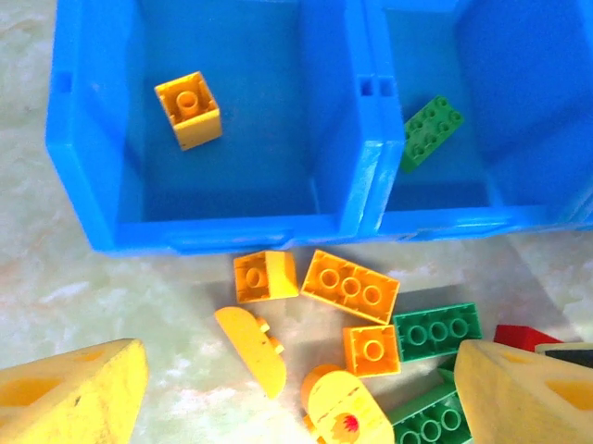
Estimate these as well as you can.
Moving the studs-up green lego seen at (437, 120) over to the blue tray seen at (283, 182) requires a horizontal shift in the frame to the left.
Sliding the green brick seen at (433, 418) over to the studs-up green lego seen at (437, 120) would move it in the image in this vertical direction: up.
Compared with the green brick seen at (433, 418), the jaws are further to the left in the image.
Along the image's vertical axis, the green brick seen at (433, 418) is displaced from the blue tray seen at (283, 182) in this direction: down.
